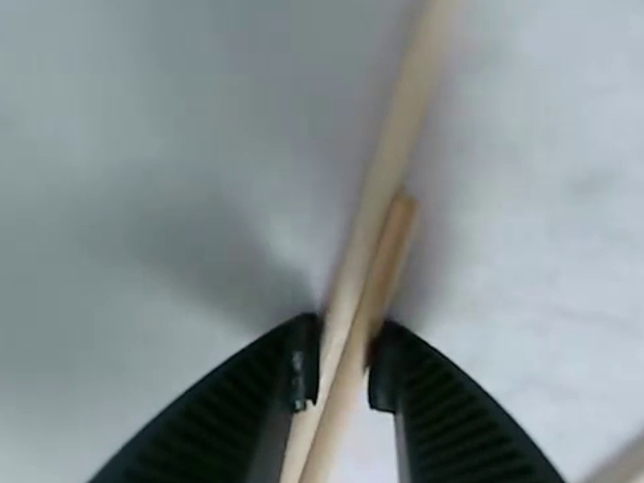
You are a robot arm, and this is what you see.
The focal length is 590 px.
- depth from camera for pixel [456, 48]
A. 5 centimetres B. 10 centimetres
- B
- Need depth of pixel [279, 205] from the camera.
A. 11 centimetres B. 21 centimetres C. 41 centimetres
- A
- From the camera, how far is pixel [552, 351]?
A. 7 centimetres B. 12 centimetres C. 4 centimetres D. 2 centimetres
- B
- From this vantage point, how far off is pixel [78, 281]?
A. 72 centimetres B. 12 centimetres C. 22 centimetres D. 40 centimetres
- B
